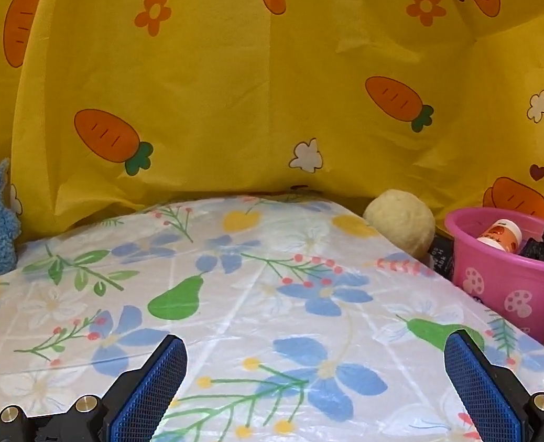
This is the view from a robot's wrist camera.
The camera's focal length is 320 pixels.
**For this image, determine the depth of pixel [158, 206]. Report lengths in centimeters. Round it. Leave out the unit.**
55

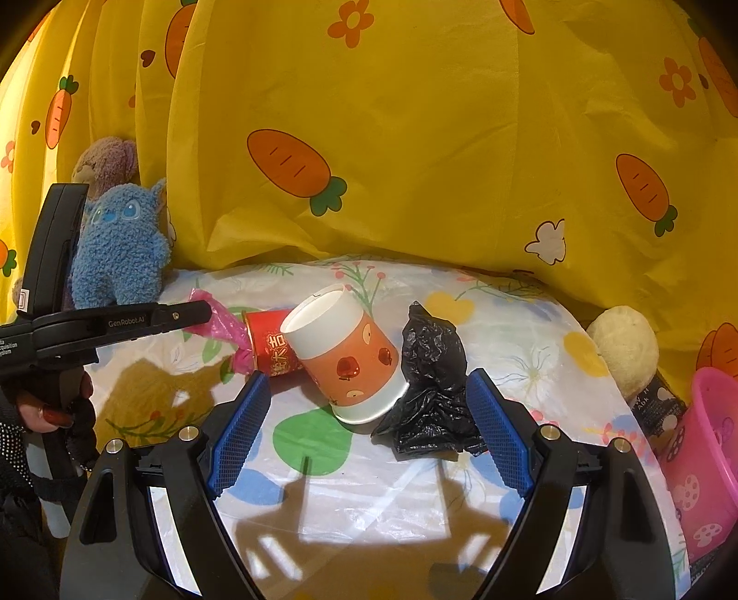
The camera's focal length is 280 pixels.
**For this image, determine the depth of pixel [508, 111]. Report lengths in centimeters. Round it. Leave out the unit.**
21

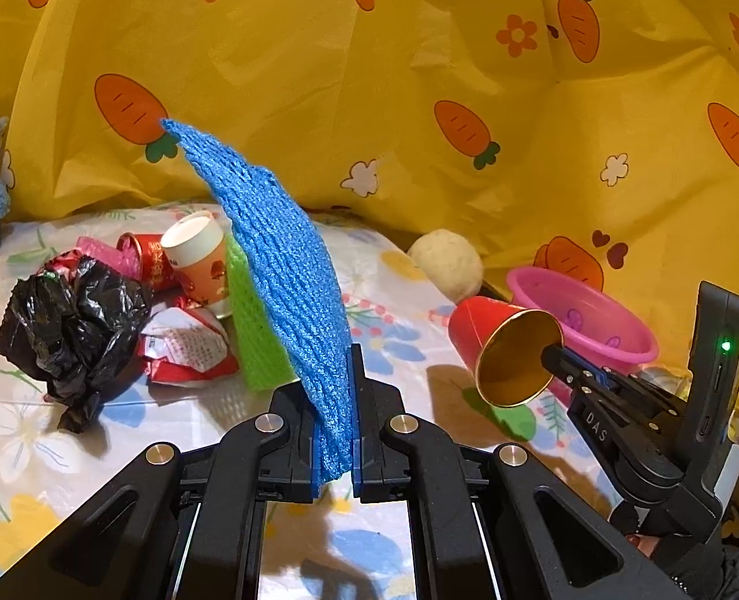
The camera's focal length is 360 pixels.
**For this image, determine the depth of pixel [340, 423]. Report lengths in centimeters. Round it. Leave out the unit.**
8

